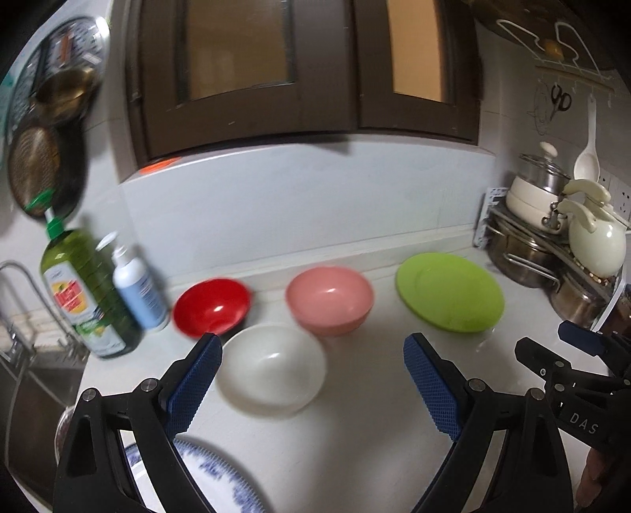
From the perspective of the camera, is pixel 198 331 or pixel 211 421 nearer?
pixel 211 421

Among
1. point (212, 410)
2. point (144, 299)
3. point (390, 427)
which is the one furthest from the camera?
point (144, 299)

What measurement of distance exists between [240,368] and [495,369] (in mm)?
361

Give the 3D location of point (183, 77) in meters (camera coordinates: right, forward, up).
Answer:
(-0.206, 0.254, 0.302)

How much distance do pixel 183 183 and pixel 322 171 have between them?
212 millimetres

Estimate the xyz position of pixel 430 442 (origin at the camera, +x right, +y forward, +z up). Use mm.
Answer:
(134, 198, -199)

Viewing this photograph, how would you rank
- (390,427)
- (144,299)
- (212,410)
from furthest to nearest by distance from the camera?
(144,299)
(212,410)
(390,427)

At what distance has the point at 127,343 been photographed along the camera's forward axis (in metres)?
0.300

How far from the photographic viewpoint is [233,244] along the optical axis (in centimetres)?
38.3

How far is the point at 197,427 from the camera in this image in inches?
8.86

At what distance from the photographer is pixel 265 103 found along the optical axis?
271mm

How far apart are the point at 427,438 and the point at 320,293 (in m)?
0.270

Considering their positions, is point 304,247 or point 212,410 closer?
point 212,410

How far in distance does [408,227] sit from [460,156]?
0.638 ft

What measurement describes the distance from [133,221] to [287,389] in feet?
1.124

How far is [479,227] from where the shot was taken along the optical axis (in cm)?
48.5

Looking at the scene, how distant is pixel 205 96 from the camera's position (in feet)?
0.941

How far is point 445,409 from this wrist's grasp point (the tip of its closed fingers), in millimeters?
83

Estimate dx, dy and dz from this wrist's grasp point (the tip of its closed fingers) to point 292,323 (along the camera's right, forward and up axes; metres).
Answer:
(-0.031, 0.240, -0.052)

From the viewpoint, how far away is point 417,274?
0.435 m

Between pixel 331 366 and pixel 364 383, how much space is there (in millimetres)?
50

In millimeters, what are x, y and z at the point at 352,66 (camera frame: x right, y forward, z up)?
(70, 315, 355)

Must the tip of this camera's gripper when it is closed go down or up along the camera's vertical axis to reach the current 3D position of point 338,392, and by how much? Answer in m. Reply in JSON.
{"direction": "down", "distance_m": 0.119}

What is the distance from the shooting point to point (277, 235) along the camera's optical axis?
0.396m

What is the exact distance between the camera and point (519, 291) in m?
0.383

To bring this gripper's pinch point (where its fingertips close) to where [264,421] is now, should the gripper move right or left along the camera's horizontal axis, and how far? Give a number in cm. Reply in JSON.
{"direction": "left", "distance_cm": 5.7}

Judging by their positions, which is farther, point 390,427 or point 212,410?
point 212,410
